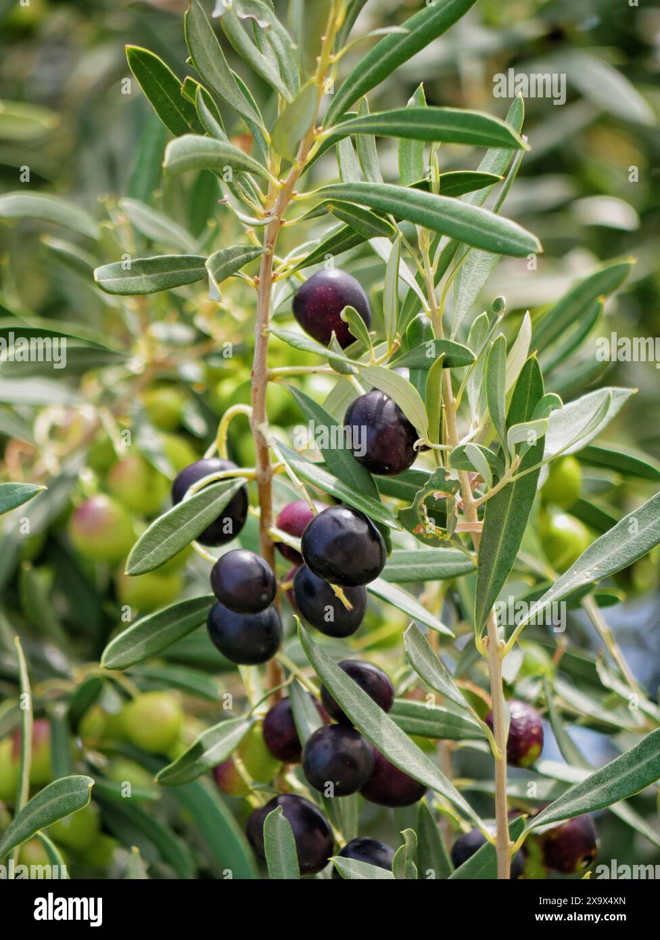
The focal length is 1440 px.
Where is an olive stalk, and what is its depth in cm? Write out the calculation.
Location: (491, 617)
Edge pixels: (426, 245), (506, 875)
Size in the image = √((506 - 426)² + (875 - 245)²) = 635 px
True size ≈ 13.7 cm
Depth = focal length × true size / size in the image = 1440 × 13.7 / 635 = 31.1 cm
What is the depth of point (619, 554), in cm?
31.6
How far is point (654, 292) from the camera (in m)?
0.635
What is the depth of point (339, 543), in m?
0.298
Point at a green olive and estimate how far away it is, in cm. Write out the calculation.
Location: (101, 529)
Edge pixels: (83, 503), (122, 559)
Size in the image = √((122 - 83)² + (559 - 503)²) = 68 px
True size ≈ 2.1 cm
Depth = focal length × true size / size in the image = 1440 × 2.1 / 68 = 44.5 cm
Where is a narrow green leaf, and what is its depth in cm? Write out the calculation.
Location: (508, 504)
Edge pixels: (479, 629), (535, 359)
Size in the image = √((535 - 479)² + (629 - 359)²) = 276 px
True size ≈ 5.9 cm
Depth = focal length × true size / size in the image = 1440 × 5.9 / 276 = 30.8 cm
